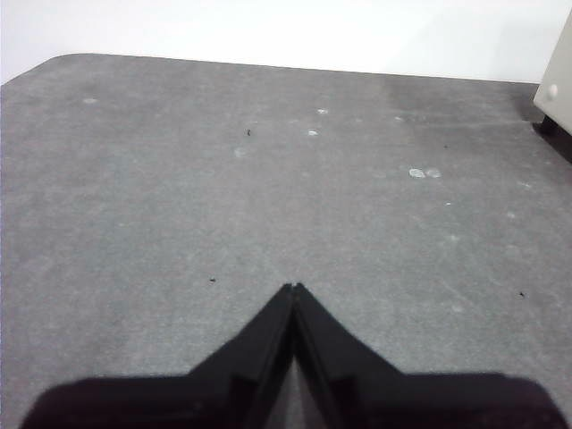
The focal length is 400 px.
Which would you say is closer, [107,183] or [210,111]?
[107,183]

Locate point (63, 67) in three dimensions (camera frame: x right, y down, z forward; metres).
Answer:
(-0.352, -0.228, 0.628)

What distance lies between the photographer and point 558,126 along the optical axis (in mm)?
525

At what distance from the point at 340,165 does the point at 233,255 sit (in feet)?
0.575

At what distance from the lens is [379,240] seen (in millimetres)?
334

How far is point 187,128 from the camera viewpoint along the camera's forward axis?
0.480m

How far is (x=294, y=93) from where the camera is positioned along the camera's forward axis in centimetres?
59.5

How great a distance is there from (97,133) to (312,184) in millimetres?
250

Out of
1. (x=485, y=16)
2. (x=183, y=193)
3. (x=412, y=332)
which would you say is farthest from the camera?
(x=485, y=16)

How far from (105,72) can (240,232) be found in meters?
0.442

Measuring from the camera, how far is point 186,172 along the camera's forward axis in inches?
15.78

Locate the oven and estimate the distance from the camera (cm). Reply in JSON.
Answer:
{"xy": [556, 85], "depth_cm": 49.1}

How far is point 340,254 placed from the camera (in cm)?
31.8

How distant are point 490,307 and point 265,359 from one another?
0.805 feet

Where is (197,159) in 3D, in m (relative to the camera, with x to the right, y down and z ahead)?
(-0.099, -0.058, 0.422)

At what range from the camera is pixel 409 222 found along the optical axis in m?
0.357

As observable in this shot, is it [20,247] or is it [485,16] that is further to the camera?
[485,16]

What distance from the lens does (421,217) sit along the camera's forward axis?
1.191 ft
